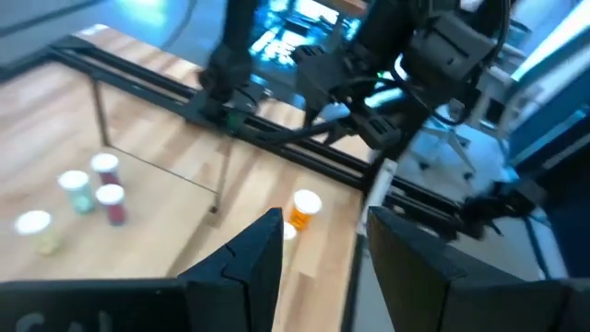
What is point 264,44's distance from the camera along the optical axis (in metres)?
2.491

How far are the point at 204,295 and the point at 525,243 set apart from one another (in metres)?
2.552

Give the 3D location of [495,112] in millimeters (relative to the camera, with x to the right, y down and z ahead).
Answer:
(1234, -355, 1848)

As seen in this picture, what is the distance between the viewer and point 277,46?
8.302ft

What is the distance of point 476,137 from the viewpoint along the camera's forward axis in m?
2.772

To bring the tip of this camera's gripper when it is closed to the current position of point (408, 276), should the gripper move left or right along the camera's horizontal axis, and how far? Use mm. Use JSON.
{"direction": "right", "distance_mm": 18}

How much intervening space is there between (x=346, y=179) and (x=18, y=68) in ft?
2.250

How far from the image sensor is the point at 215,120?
0.622 m

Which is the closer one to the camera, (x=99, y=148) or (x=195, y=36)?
(x=99, y=148)

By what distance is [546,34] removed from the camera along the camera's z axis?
326.8 centimetres

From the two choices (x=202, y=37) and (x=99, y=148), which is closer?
(x=99, y=148)

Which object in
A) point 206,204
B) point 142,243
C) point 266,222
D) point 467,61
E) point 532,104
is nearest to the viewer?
point 266,222

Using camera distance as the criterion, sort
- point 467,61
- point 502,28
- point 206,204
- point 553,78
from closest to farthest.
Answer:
point 467,61 < point 502,28 < point 206,204 < point 553,78

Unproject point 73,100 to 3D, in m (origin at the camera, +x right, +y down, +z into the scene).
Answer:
(-0.439, -0.134, 0.578)

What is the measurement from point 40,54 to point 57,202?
409 millimetres

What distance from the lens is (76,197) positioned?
373 millimetres

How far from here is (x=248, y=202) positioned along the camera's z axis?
1.780 ft

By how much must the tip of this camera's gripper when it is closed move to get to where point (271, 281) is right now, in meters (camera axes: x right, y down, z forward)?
(-0.017, 0.012, -0.028)

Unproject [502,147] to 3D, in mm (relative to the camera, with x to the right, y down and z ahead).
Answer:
(1879, -199, 2713)

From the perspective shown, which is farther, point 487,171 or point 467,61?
point 487,171

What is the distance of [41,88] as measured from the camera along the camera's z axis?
57.4 centimetres

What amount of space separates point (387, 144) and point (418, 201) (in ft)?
1.170

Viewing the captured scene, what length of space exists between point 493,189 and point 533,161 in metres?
2.204

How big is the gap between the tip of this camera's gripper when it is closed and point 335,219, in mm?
476

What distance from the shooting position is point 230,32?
516 millimetres

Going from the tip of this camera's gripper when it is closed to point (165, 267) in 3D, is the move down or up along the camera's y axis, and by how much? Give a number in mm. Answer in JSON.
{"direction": "down", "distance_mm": 110}

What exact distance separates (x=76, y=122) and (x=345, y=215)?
0.537 meters
